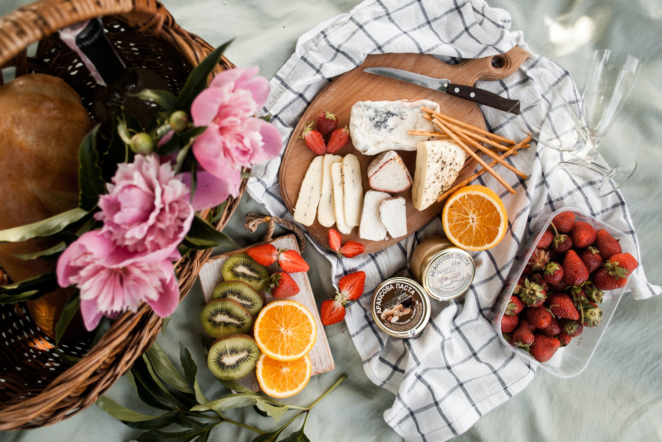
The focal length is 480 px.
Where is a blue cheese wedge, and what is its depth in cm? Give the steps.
Location: (388, 124)
Opposite edges: (349, 132), (438, 111)
Apparent size = √((438 - 349)² + (132 - 111)²) = 91 px
Real size ≈ 10.7 cm
Distance from the camera = focal length · real size / apparent size = 480 · 10.7 / 91 = 56.4 cm
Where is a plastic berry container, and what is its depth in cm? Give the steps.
Location: (588, 336)
Opposite edges: (558, 376), (571, 207)
Apparent size = √((571 - 558)² + (376 - 207)²) = 169 px
Real size ≈ 20.5 cm
Distance from the camera = focal length · real size / apparent size = 480 · 20.5 / 169 = 58.2 cm
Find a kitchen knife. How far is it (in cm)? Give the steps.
Location: (449, 89)
Opposite edges: (366, 67), (518, 107)
Apparent size = √((518 - 366)² + (107 - 67)²) = 157 px
Real size ≈ 18.6 cm
Distance from the camera = focal length · real size / apparent size = 480 · 18.6 / 157 = 56.9 cm
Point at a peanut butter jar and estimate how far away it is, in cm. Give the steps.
Location: (442, 268)
Opposite edges: (417, 246), (467, 288)
Apparent size = √((467 - 417)² + (288 - 246)²) = 65 px
Real size ≈ 7.8 cm
Distance from the camera = focal length · real size / apparent size = 480 · 7.8 / 65 = 57.6 cm
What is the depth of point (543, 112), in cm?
55.9
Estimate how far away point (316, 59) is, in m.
0.56
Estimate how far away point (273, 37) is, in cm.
57.6
